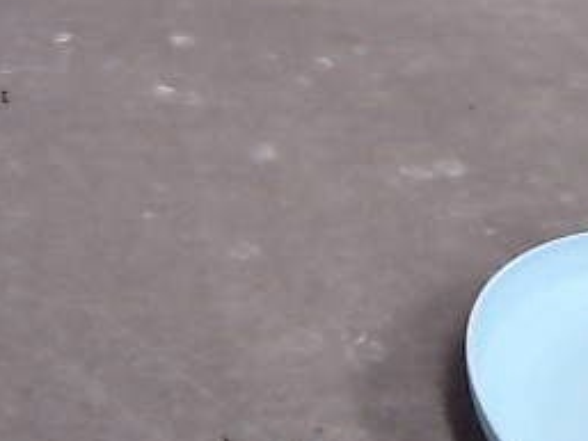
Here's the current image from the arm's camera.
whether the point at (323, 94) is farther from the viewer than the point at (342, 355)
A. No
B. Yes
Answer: B
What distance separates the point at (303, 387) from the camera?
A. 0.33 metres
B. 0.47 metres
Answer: A
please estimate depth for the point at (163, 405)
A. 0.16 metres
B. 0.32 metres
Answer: B
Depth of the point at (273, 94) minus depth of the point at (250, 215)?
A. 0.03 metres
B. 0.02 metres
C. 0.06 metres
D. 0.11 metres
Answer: D
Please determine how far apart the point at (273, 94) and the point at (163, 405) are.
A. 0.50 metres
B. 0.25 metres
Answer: B
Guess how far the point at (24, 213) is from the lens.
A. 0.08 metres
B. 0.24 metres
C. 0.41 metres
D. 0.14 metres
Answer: C
